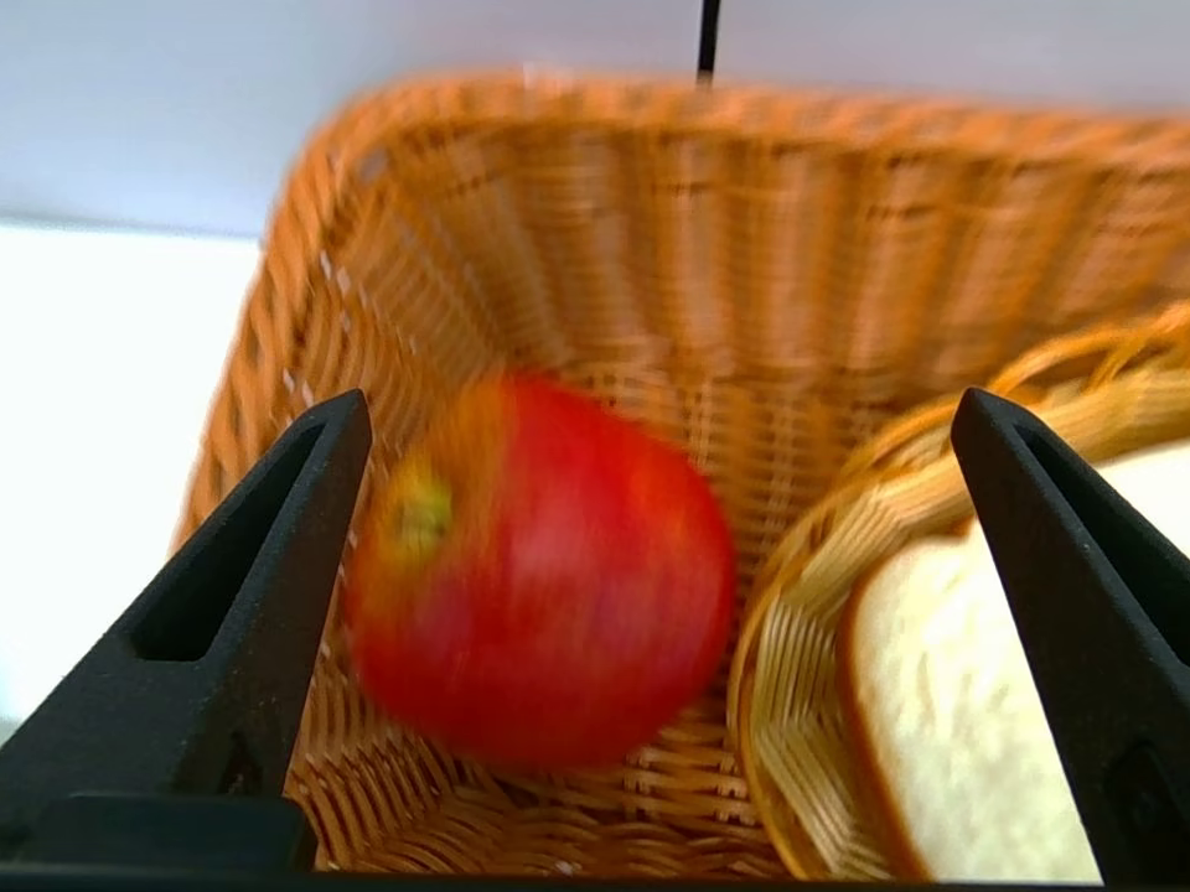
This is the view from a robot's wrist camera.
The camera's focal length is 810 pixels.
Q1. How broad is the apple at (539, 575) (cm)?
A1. ~7.3 centimeters

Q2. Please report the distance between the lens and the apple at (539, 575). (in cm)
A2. ~14.0 centimeters

